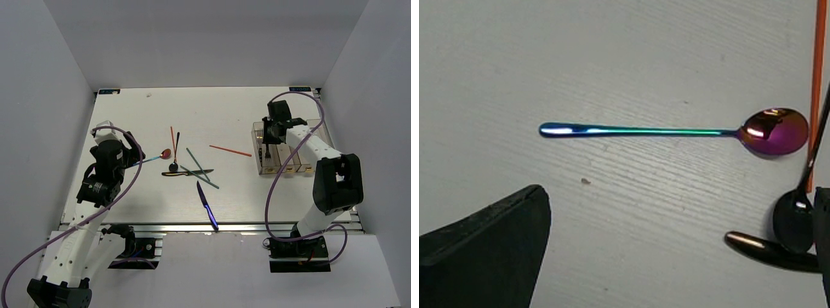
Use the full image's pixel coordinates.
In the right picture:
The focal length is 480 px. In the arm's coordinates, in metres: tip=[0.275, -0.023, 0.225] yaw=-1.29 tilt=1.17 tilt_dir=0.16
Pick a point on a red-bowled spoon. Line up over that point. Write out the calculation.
Red-bowled spoon: at (681, 131)
Going straight down, the gripper lands at: (608, 240)
Offset right in the picture ~ 0.053 m
Offset up in the picture ~ 0.086 m
Picture right, in the arm's axes = (cos(yaw), sin(yaw)) = (cos(-1.29), sin(-1.29)) = (0.277, -0.961)
Picture up, in the arm's axes = (-sin(yaw), cos(yaw)) = (0.961, 0.277)
Move = offset right * picture right + offset up * picture up = 0.053 * (0.277, -0.961) + 0.086 * (0.961, 0.277) = (0.097, -0.027) m
New position = tip + move = (0.275, -0.023) + (0.097, -0.027) = (0.372, -0.050) m
Distance to move = sqrt(0.097**2 + (-0.027)**2) = 0.101 m
Lined up before moving (within 0.02 m)? 0.101 >= 0.02, so no
